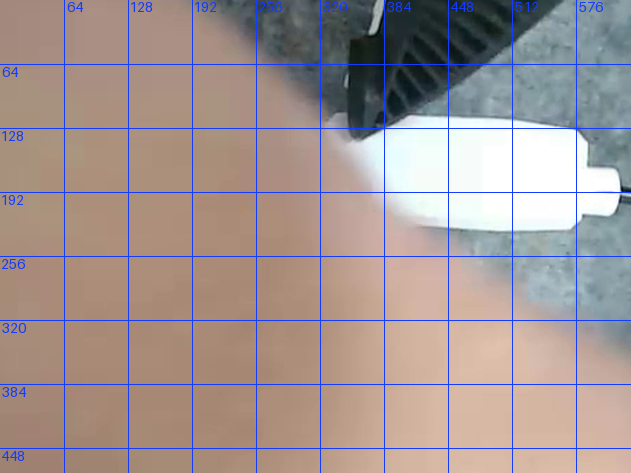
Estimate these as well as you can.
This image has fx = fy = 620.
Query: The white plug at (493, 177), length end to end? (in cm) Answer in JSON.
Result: {"result_cm": 5.6}
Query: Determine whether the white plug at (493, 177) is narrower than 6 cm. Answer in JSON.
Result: {"result": true}
